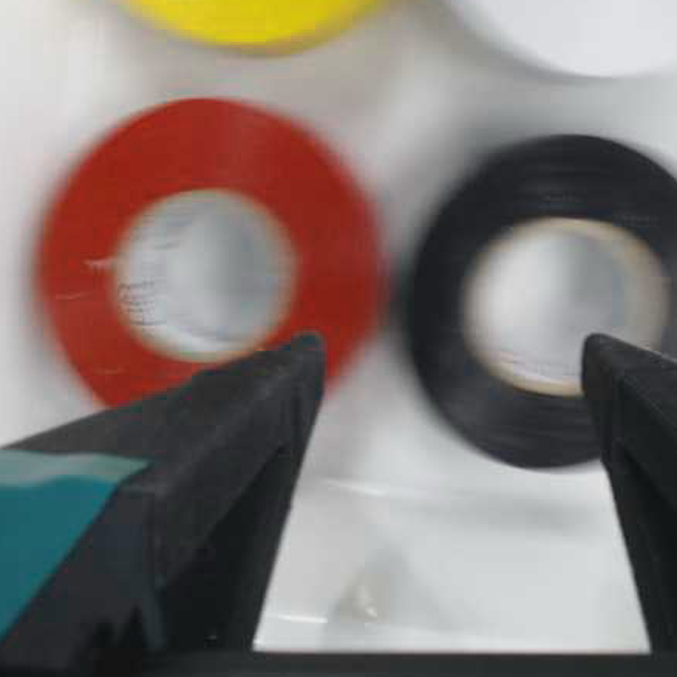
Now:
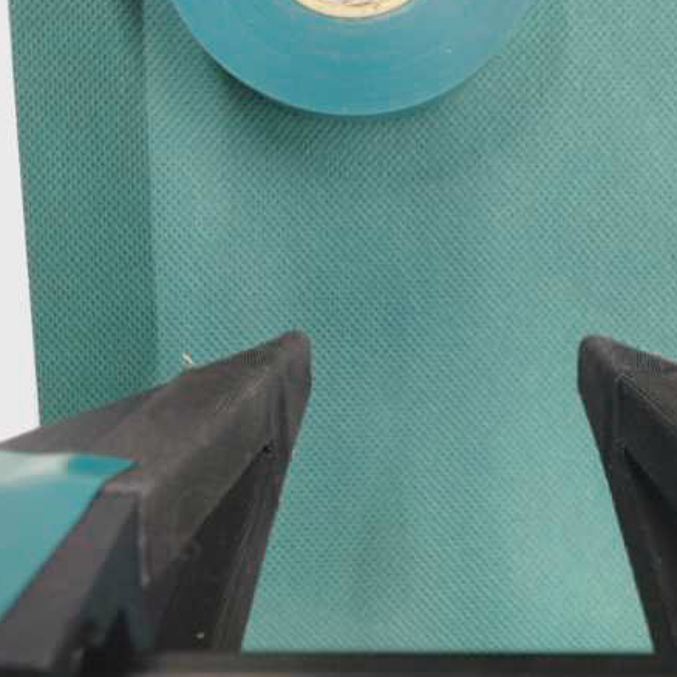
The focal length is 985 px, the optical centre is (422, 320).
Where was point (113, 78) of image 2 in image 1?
out of view
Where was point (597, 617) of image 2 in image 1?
out of view
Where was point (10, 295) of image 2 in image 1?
out of view
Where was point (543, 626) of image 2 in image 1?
out of view
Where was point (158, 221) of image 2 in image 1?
out of view
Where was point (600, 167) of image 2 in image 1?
out of view
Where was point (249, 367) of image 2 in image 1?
on the gripper
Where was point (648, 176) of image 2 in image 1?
out of view
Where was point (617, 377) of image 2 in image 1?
on the gripper
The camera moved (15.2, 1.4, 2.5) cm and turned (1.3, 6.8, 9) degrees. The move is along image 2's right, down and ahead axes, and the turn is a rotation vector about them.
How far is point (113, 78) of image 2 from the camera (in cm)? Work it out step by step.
Match in image 1: out of view, so can't triangulate
Estimated depth ≈ 19.2 cm
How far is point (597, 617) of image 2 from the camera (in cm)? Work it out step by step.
Match in image 1: out of view, so can't triangulate
Estimated depth ≈ 20.8 cm
